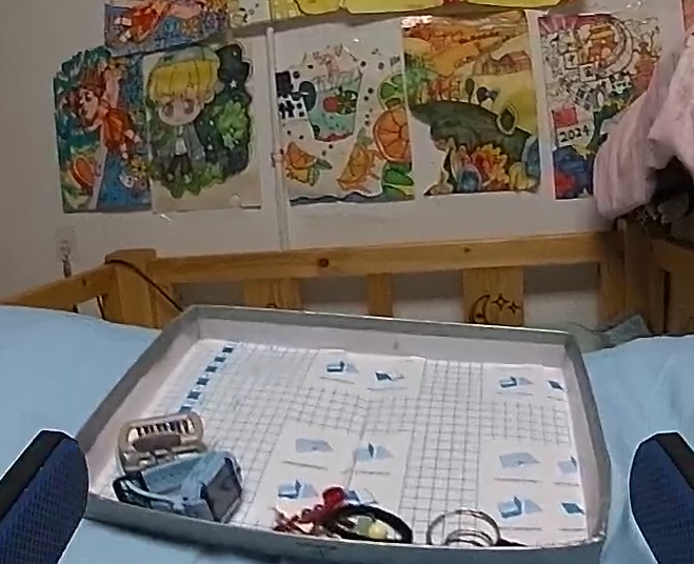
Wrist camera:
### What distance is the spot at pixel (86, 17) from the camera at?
1.34 m

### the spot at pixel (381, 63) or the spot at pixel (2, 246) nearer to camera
The spot at pixel (381, 63)

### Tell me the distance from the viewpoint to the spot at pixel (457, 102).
1.25 m

